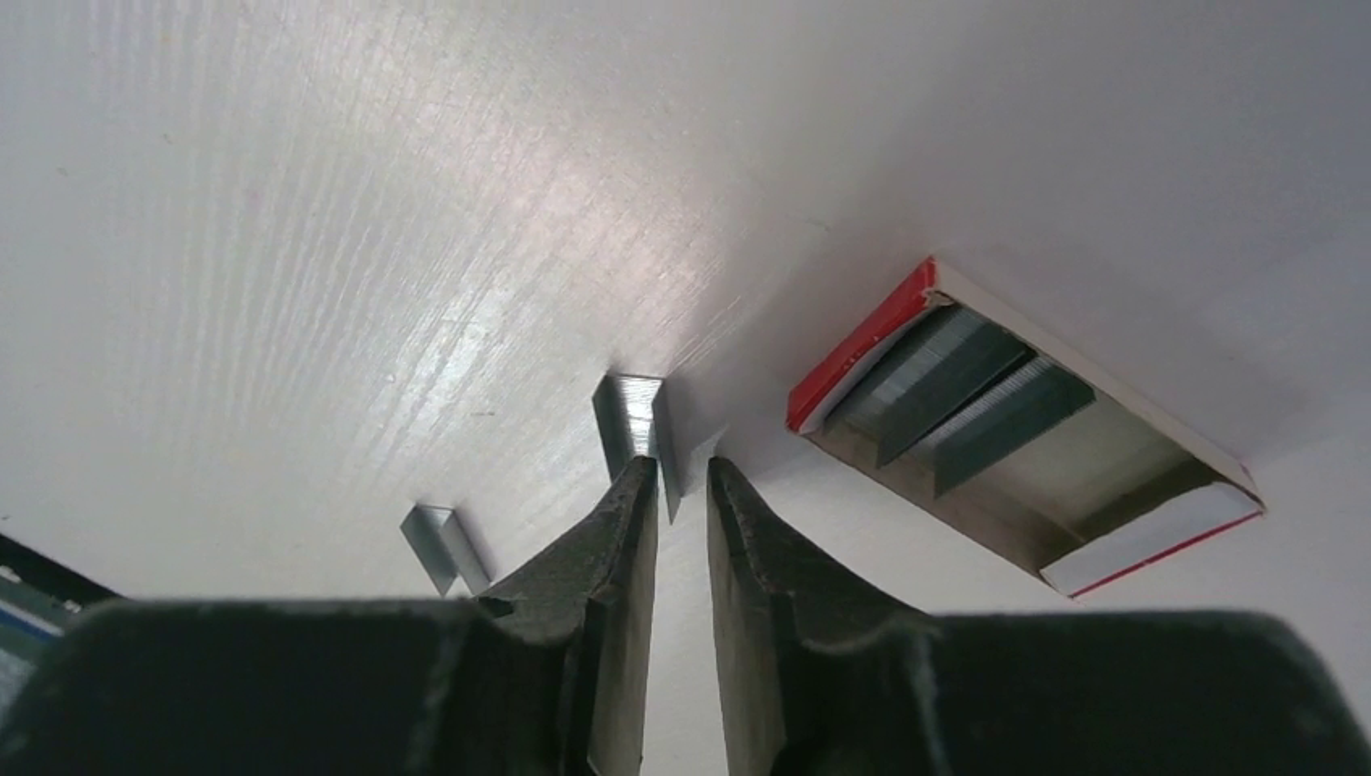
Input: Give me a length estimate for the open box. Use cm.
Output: It measures roughly 6.9 cm.
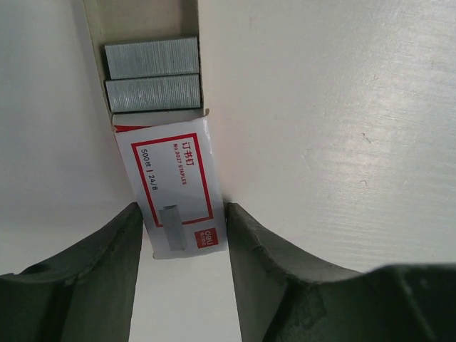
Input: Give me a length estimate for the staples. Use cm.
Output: It measures roughly 3.5 cm.
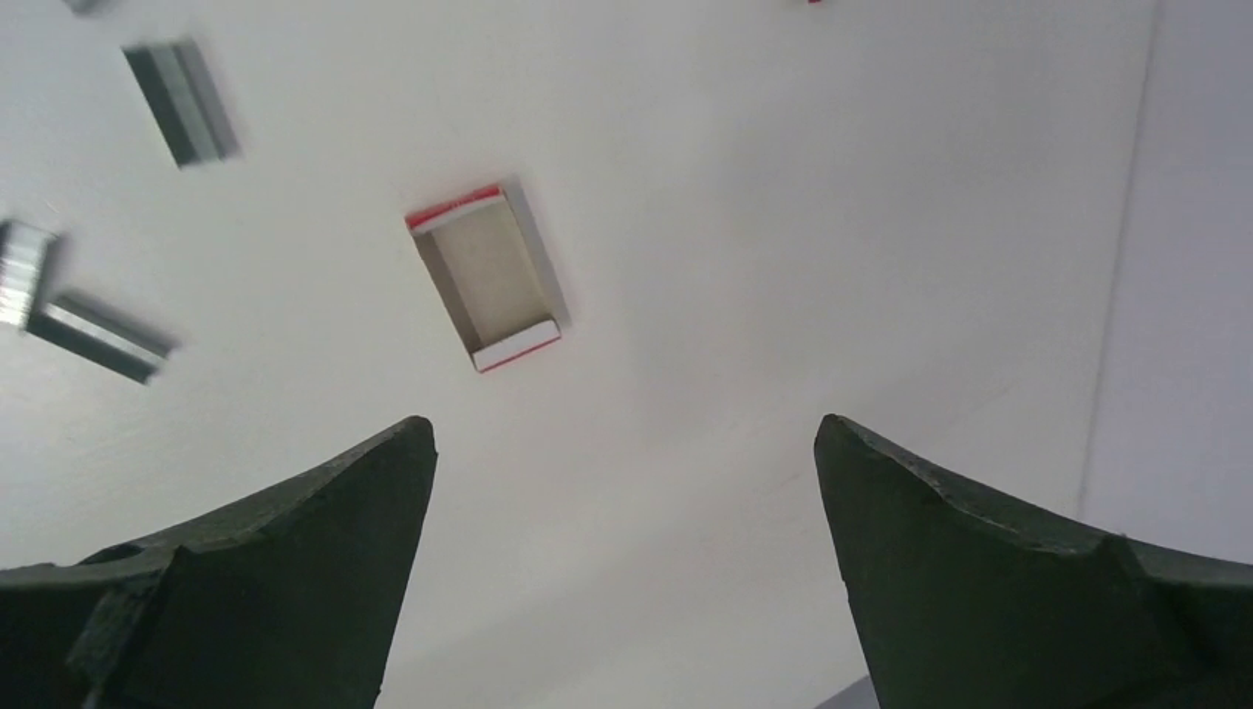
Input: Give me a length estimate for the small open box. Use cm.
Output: It measures roughly 7.0 cm.
